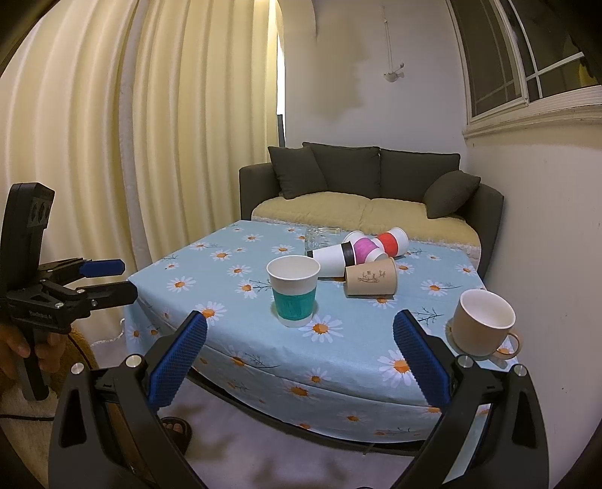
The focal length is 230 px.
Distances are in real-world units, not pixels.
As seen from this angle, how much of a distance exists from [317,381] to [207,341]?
195 millimetres

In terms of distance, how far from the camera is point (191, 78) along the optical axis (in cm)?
86.6

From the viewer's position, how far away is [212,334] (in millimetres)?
335

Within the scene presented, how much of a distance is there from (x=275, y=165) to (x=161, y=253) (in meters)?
0.789

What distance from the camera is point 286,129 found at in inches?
66.59

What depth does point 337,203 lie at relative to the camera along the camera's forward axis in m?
1.186

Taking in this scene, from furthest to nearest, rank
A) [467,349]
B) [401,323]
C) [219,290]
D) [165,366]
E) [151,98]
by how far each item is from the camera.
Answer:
[151,98] → [219,290] → [467,349] → [401,323] → [165,366]

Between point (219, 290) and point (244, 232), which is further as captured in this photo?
point (244, 232)

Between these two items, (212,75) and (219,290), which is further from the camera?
(212,75)

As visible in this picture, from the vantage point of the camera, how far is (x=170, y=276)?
0.469 meters

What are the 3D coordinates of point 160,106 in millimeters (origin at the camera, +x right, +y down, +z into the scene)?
(-643, -668, 776)

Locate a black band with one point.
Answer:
(348, 254)

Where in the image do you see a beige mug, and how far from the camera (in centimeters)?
[484, 324], 20.9 centimeters

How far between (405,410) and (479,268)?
91.6 centimetres

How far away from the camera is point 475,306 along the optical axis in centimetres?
27.5

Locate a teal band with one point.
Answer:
(294, 305)

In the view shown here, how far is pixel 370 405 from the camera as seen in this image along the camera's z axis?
25.3 centimetres

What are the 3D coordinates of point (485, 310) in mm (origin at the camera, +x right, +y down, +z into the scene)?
(289, 94, 261)

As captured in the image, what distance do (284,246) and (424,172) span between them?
1083 millimetres

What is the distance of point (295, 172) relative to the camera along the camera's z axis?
4.210ft
